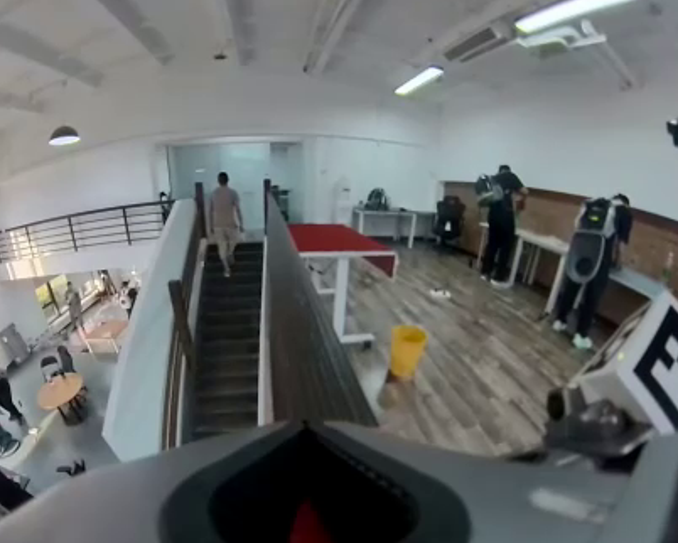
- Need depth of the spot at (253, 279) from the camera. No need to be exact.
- About 3.9 meters
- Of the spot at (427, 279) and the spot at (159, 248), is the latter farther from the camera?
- No
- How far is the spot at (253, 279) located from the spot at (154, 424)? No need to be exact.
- About 2.6 meters
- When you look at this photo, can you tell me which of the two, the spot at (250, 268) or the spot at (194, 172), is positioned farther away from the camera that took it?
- The spot at (194, 172)
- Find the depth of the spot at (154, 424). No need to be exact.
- About 1.7 meters
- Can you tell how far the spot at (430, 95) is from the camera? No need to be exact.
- About 4.5 meters
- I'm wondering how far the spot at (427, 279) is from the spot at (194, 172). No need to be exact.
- About 5.0 meters
